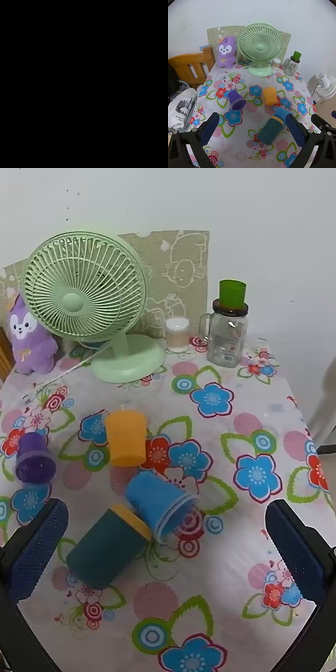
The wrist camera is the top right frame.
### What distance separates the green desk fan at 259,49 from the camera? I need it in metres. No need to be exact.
0.33 metres.

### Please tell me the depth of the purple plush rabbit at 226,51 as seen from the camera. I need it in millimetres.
467 millimetres.

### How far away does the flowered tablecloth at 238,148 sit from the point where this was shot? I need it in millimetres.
230 millimetres.

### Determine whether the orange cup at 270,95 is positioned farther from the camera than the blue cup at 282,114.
Yep.

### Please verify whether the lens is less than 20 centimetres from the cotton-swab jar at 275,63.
Nope.

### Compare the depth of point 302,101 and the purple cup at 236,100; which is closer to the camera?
The purple cup at 236,100.

